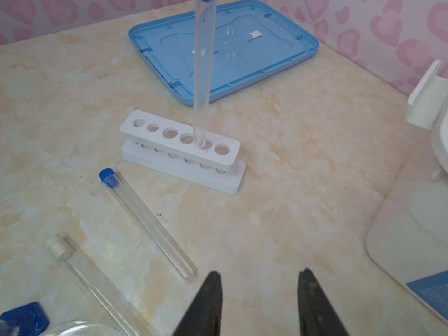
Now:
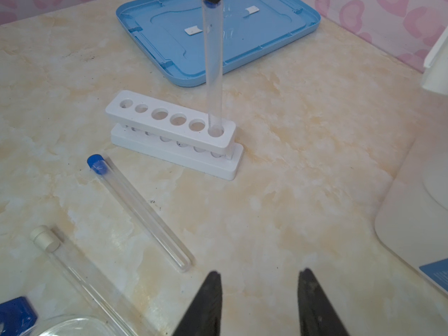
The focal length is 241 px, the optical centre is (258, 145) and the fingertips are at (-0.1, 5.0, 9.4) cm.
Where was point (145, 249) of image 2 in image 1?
[152, 260]
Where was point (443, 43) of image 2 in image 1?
[427, 80]
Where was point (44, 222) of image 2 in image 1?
[57, 232]
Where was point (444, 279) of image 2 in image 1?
[429, 295]
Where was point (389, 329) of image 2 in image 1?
out of view
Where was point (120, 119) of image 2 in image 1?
[132, 136]
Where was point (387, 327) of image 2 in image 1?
out of view
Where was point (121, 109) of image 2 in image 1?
[134, 127]
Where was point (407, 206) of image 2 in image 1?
[394, 226]
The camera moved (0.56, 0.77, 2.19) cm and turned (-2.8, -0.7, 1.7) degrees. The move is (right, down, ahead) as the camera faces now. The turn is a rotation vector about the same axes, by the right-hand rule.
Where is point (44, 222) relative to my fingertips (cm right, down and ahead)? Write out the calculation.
Match in image 1: (57, 232)
Lens distortion: small
Without the rotation = (57, 232) rotated by (2.8, 0.7, -1.7) degrees = (68, 224)
Shift in x = 68 - 44 = 24 px
Pixels from centre = 68 - 258 = -190 px
Depth = (focal length * move right - pixels from centre * move ahead) / shift = (241 * 0.56 - (-190) * 2.19) / 24 = (134.96 - (-416.1)) / 24 = 551.06 / 24 = 23.0 cm
Right of the camera ≈ -20.5 cm
Down from the camera ≈ 6.9 cm
From the fingertips = (right, down, depth) - fingertips = (-20.5, 6.9, 23.0) - (-0.1, 5.0, 9.4) = (-20.4, 1.9, 13.6) cm
Between the fingers? no
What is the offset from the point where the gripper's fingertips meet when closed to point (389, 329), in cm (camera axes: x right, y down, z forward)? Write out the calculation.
Match in image 1: out of view, so can't triangulate
Depth ≈ 21.2 cm
Right of the camera ≈ 11.6 cm
Down from the camera ≈ 15.2 cm
From the fingertips = (right, down, depth) - fingertips = (11.6, 15.2, 21.2) - (-0.1, 5.0, 9.4) = (11.7, 10.2, 11.8) cm
Between the fingers? no
